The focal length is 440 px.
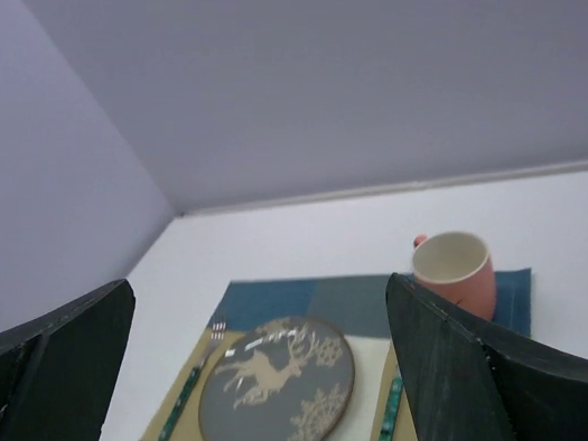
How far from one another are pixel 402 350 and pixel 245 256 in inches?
28.16

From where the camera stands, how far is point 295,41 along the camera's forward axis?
28.30 inches

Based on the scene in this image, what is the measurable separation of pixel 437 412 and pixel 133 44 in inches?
35.45

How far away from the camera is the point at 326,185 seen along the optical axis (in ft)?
2.953

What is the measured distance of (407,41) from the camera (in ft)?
2.146

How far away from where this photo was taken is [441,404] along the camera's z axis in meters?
0.103

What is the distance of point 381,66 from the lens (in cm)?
69.3

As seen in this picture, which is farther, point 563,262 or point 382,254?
point 382,254

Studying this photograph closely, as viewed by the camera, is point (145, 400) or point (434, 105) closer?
point (145, 400)

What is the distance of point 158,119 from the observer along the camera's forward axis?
95.7cm

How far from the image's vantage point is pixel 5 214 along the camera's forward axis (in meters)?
0.799

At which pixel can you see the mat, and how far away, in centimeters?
(283,300), 69.3 centimeters

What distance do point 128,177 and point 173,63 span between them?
0.320 meters

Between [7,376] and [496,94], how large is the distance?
70.6 cm

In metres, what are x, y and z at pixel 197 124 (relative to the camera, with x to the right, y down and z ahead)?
(-0.202, -0.200, 0.922)

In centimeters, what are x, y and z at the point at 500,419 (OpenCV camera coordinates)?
(3.5, 3.4, 7.6)

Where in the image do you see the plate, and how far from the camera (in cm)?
[278, 388], 55.3 cm

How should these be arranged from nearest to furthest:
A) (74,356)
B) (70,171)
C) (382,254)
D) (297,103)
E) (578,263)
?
(74,356)
(578,263)
(382,254)
(297,103)
(70,171)

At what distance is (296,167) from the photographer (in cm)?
89.9
